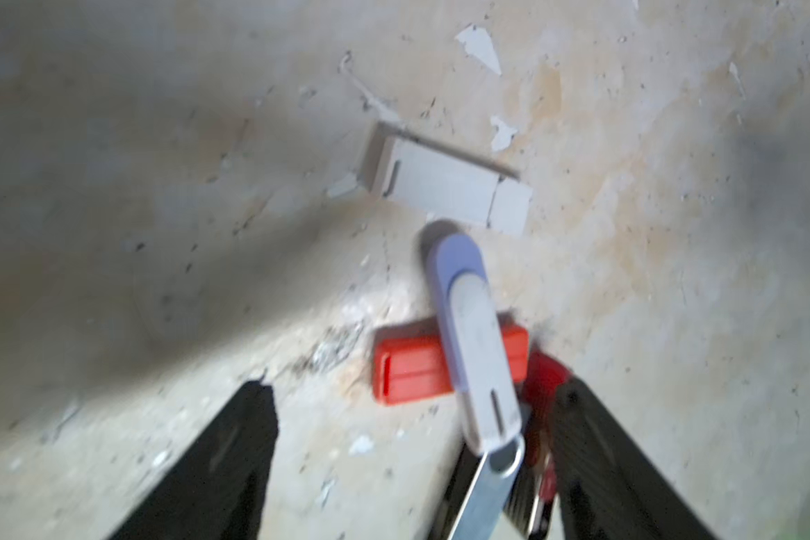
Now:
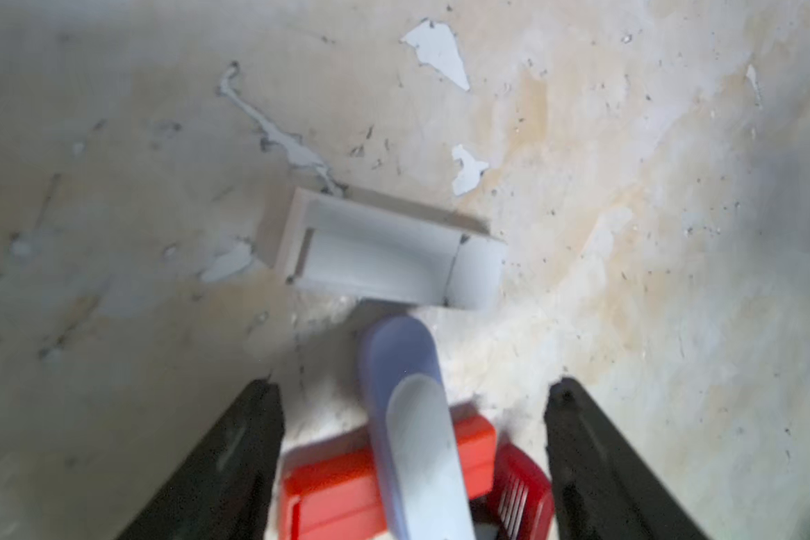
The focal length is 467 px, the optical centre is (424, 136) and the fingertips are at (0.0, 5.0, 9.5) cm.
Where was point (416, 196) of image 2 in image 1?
[466, 149]
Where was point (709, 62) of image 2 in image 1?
[694, 59]
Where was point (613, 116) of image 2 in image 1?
[614, 99]
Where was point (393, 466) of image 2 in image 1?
[455, 334]
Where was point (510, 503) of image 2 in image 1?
[542, 393]
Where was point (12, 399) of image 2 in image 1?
[218, 260]
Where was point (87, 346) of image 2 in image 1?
[259, 232]
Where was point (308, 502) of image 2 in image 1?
[395, 358]
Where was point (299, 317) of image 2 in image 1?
[386, 229]
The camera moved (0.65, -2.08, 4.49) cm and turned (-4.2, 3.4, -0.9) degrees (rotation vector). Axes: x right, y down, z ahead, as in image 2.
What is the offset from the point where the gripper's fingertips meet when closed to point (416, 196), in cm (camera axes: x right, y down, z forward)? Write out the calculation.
Match in image 1: (466, 149)
Lens distortion: small
With the camera's turn undone = (466, 149) rotated by (4.2, -3.4, 0.9) degrees = (438, 115)
Disparity in y = 115 - 196 = -81 px
Pixels from centre = 115 - 136 = -21 px
Depth = (focal length * move down - pixels from centre * move ahead) / disparity = (467 * (-2.08) - (-21) * 4.49) / (-81) = (-971.36 - (-94.29)) / (-81) = -877.07 / (-81) = 10.8 cm
Right of the camera = (x - centre x) * depth / focal length = (416 - 424) * 10.8 / 467 = -0.2 cm
Down from the camera = (y - centre y) * depth / focal length = (196 - 136) * 10.8 / 467 = 1.4 cm
Offset = (right, down, depth) - fingertips = (-0.2, 1.4, 10.8) - (0.0, 5.0, 9.5) = (-0.2, -3.6, 1.3) cm
Between the fingers? no
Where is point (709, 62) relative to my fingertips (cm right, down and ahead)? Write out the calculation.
Match in image 1: (694, 59)
Lens distortion: small
With the camera's turn undone = (694, 59) rotated by (4.2, -3.4, 0.9) degrees = (663, 30)
Disparity in x = 663 - 709 = -46 px
Pixels from centre = 663 - 424 = 239 px
Depth = (focal length * move right - pixels from centre * move ahead) / disparity = (467 * 0.65 - 239 * 4.49) / (-46) = (303.55 - 1073.11) / (-46) = -769.56 / (-46) = 16.7 cm
Right of the camera = (x - centre x) * depth / focal length = (709 - 424) * 16.7 / 467 = 10.2 cm
Down from the camera = (y - centre y) * depth / focal length = (62 - 136) * 16.7 / 467 = -2.6 cm
Offset = (right, down, depth) - fingertips = (10.2, -2.6, 16.7) - (0.0, 5.0, 9.5) = (10.2, -7.6, 7.2) cm
Between the fingers? no
